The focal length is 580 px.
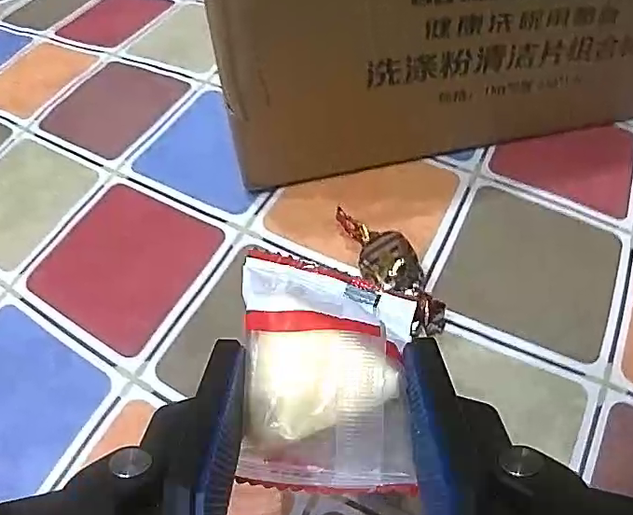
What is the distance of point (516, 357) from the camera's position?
0.192 m

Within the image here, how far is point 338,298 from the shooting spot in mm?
123

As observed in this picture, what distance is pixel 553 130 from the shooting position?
25.5 centimetres

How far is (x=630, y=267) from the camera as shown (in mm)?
210

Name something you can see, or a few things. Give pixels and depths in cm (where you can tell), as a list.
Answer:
- table [107,267]: 22.5 cm
- clear packet [322,369]
- striped candy [392,264]: 19.7 cm

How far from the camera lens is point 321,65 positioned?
195mm

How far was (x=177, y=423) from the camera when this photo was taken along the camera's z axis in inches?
3.55

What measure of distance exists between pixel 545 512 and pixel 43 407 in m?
0.178

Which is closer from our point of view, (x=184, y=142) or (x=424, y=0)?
(x=424, y=0)

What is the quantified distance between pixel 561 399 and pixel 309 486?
11.1 cm

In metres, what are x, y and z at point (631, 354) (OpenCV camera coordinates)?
(0.116, 0.038, 0.188)

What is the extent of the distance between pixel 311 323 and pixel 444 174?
148 millimetres

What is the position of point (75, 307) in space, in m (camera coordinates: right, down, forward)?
(-0.096, 0.021, 0.214)

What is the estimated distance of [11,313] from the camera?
0.213 meters

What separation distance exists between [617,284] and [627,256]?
0.017 m

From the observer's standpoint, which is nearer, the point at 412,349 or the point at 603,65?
the point at 412,349

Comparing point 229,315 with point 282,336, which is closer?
point 282,336

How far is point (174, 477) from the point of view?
0.077m
